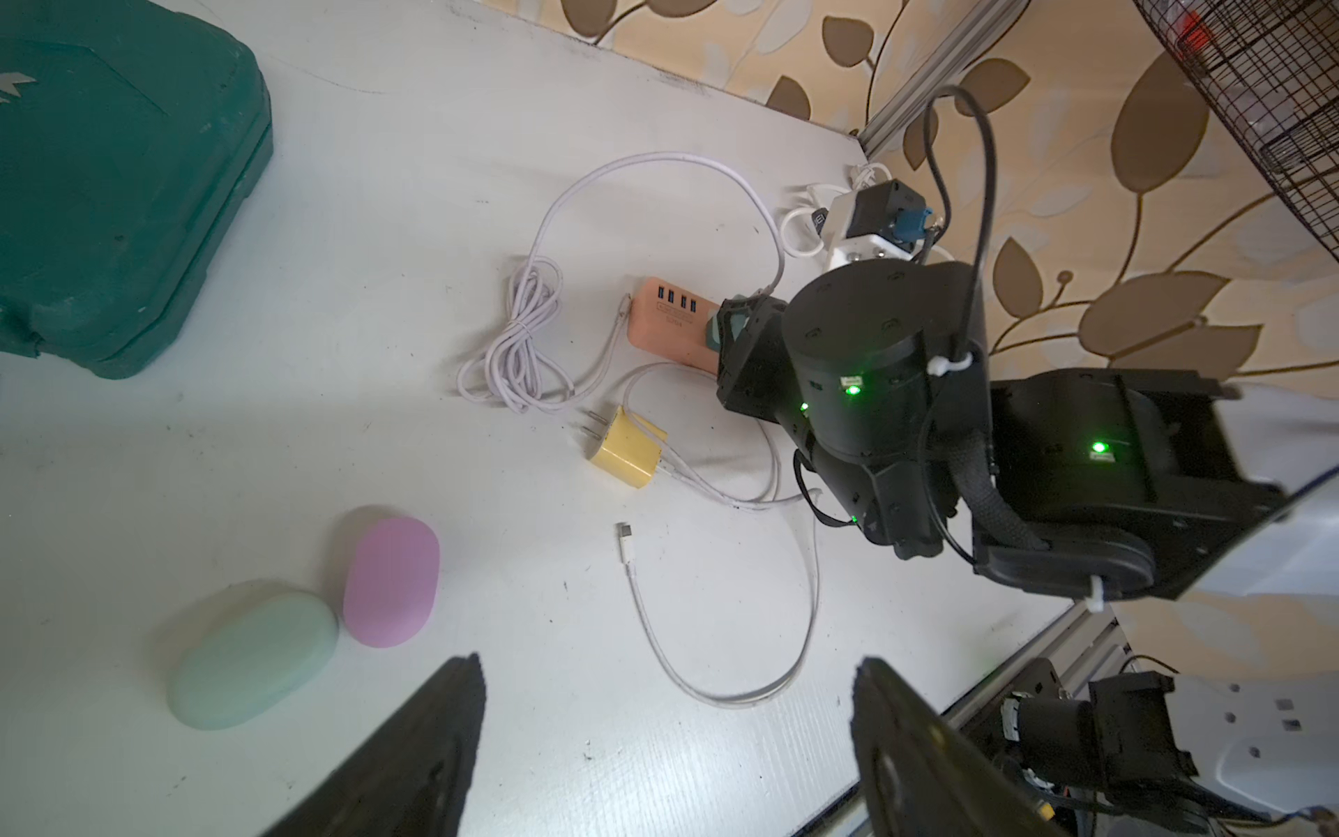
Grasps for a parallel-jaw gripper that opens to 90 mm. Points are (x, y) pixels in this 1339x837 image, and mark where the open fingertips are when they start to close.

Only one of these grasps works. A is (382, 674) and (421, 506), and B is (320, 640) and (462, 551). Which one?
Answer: A

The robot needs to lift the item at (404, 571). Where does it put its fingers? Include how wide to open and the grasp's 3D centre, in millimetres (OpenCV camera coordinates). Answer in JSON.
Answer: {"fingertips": [[386, 665], [398, 509]], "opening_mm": 75, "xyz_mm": [-147, 83, 250]}

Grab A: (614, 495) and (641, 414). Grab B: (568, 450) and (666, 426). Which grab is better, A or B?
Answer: A

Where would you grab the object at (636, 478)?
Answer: [[613, 499], [638, 408]]

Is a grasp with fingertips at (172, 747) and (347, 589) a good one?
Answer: No

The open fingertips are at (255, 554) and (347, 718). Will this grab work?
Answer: Yes

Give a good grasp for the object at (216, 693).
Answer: [[228, 600], [304, 715]]

